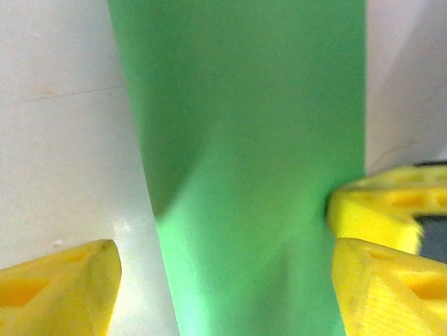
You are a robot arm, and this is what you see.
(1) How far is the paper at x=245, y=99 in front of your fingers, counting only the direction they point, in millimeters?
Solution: 31
